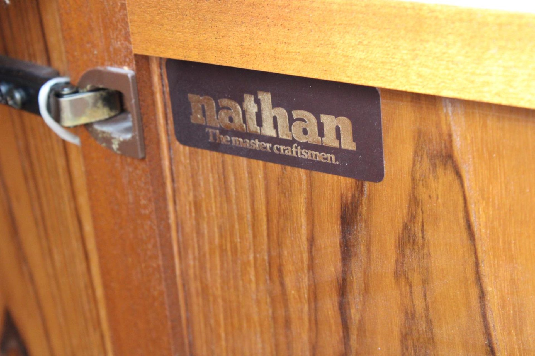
Operator: camera to the metal bracket at (125,121) distance pls
Give it in mm. Roughly is fine.
Robot: 360
Operator: Tell me the distance from the viewpoint to the nathan label. Give it in mm. Roughly is fine.
Robot: 316
Operator: The metal bracket at (125,121) from the nathan label at (277,118), distance, in mm? Roughly is fine.
Robot: 71
